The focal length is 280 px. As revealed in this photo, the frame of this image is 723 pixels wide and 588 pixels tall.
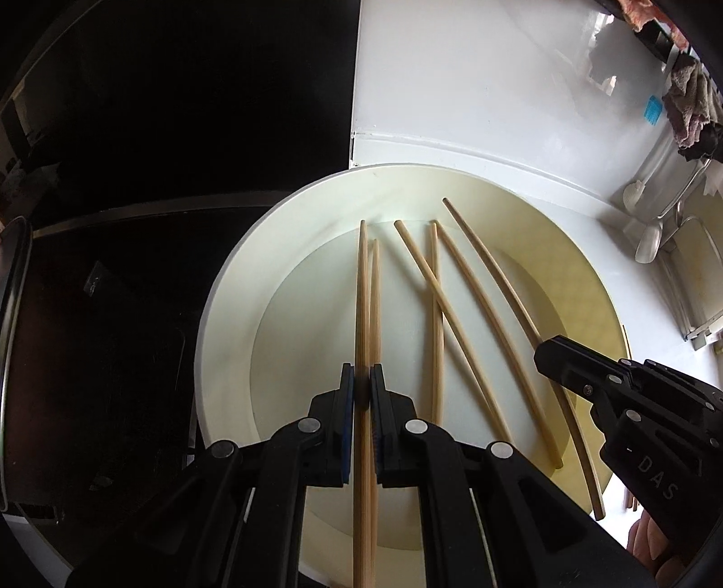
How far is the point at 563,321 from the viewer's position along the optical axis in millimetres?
205

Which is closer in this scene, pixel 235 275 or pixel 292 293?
pixel 235 275

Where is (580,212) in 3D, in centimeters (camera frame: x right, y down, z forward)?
(36.7, -15.0, 34.0)

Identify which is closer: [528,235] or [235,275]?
[235,275]

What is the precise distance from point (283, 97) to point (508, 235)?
9.06 inches

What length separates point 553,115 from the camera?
0.737 ft

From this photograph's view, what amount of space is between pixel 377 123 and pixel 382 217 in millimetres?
145

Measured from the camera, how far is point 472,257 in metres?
0.23

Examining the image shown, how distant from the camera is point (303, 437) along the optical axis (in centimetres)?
7.2

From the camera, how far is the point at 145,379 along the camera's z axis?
0.566 ft

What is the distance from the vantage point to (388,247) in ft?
0.73

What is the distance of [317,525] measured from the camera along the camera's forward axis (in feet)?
0.39

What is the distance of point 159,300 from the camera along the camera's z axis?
21.0 centimetres

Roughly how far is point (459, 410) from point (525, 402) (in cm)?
5.7

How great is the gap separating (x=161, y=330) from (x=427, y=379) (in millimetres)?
221

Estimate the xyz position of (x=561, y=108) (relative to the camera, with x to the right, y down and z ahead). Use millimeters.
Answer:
(247, -241, 211)

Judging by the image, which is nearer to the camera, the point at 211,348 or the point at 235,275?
the point at 211,348
